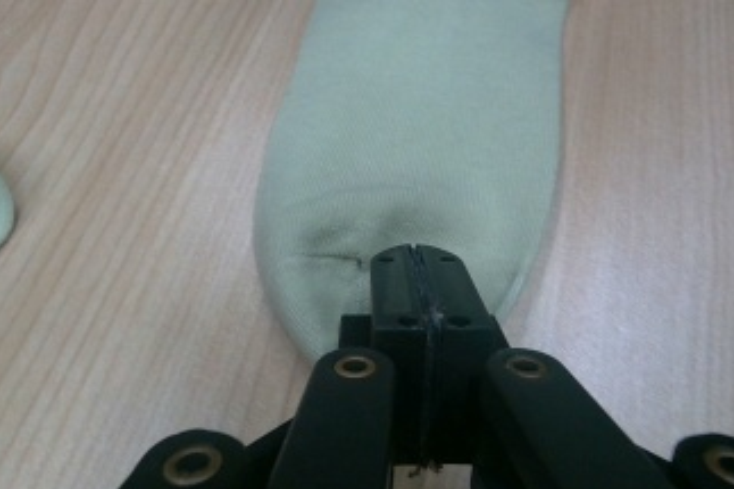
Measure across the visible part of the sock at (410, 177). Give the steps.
Actual size ~ 7.3 cm
Opposite edges: (264, 169), (552, 186)
Apparent size = sqrt((552 - 264)**2 + (186 - 169)**2) = 289 px
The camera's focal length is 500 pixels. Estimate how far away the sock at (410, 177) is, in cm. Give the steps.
Distance = focal length * actual size / apparent size = 500 * 7.3 / 289 = 12.6 cm
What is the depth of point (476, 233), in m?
0.103
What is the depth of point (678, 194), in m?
0.122
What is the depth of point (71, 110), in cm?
15.0
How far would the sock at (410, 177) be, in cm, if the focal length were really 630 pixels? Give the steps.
Distance = focal length * actual size / apparent size = 630 * 7.3 / 289 = 15.9 cm
